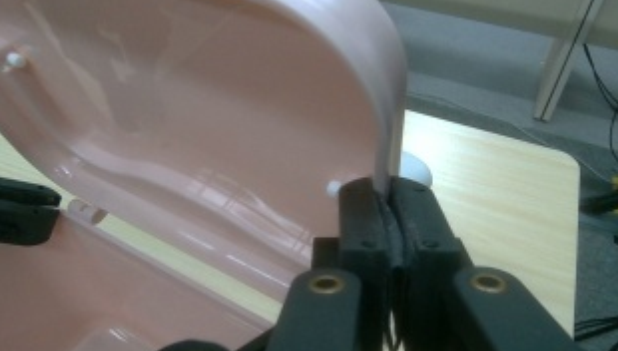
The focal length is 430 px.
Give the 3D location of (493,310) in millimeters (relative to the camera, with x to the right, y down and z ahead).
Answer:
(27, 20, 61)

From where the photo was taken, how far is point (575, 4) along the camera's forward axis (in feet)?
4.24

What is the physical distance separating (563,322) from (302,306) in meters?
0.35

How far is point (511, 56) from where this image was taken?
6.398 ft

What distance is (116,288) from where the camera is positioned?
0.980ft

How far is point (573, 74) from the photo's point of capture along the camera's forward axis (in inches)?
71.42

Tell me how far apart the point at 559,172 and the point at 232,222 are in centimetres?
40.3

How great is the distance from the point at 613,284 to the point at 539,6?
0.88 meters

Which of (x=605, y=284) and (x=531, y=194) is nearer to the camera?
(x=531, y=194)

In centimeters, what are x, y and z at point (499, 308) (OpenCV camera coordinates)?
(2.8, 2.0, 6.1)

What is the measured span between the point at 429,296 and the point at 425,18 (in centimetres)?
239.7

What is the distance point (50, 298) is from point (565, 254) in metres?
0.41

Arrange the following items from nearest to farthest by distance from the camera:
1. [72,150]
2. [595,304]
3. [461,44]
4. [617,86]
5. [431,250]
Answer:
[431,250] → [72,150] → [595,304] → [617,86] → [461,44]

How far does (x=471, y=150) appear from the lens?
49.1cm

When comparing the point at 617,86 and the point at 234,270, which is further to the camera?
the point at 617,86

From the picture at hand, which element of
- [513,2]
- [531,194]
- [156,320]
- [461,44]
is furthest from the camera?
[461,44]

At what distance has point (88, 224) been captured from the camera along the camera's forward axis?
0.26 metres

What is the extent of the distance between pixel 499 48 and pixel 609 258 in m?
1.22

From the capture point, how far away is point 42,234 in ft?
0.85

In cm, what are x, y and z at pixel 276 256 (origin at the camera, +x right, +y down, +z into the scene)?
(-1.5, 3.8, 20.7)

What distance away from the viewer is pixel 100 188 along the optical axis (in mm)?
252

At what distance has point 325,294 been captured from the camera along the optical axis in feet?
0.22

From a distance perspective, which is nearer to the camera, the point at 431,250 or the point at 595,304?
the point at 431,250
